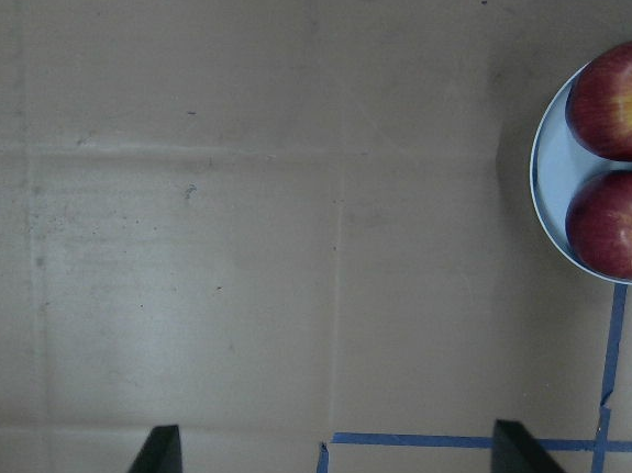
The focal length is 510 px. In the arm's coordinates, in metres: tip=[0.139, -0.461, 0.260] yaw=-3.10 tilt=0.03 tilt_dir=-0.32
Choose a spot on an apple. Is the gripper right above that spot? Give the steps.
Apple: pixel (605, 111)
Where the gripper would land: (321, 296)
Error right in the picture ~ 0.186 m
Error up in the picture ~ 0.133 m
Picture right, in the arm's axes = (cos(yaw), sin(yaw)) = (cos(-3.10), sin(-3.10)) = (-0.999, -0.042)
Picture up, in the arm's axes = (-sin(yaw), cos(yaw)) = (0.042, -0.999)
Move = error right * picture right + error up * picture up = 0.186 * (-0.999, -0.042) + 0.133 * (0.042, -0.999) = (-0.180, -0.141) m
Goal = tip + move = (0.139, -0.461) + (-0.180, -0.141) = (-0.041, -0.602) m
Length of the move = sqrt((-0.180)**2 + (-0.141)**2) = 0.229 m
Lined up (within 0.02 m)? 0.229 >= 0.02, so no
